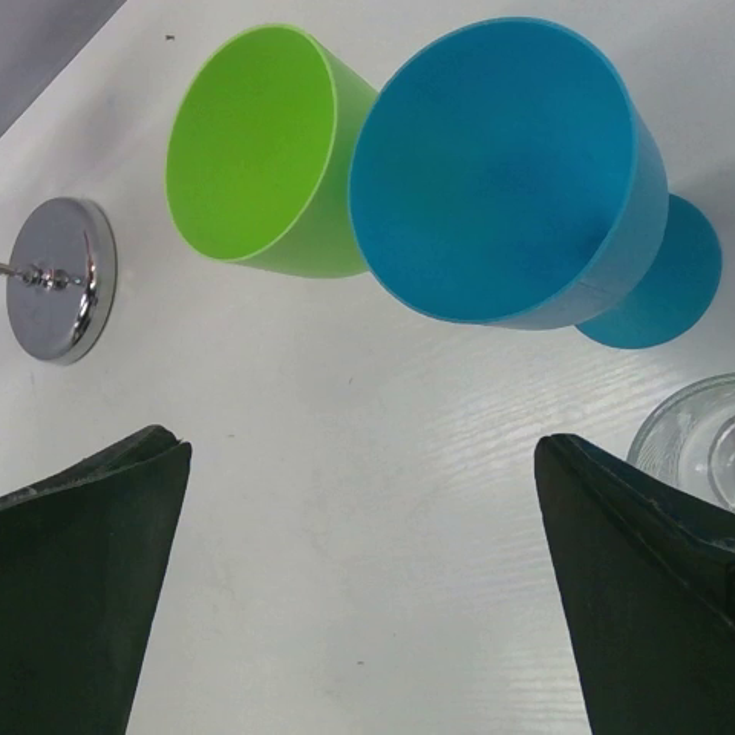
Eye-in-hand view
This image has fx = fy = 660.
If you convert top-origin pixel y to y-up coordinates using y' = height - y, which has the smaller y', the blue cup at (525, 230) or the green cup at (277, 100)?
the blue cup
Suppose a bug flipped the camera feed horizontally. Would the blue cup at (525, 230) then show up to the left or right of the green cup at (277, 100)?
left
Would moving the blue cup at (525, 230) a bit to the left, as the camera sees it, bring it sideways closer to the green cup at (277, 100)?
yes
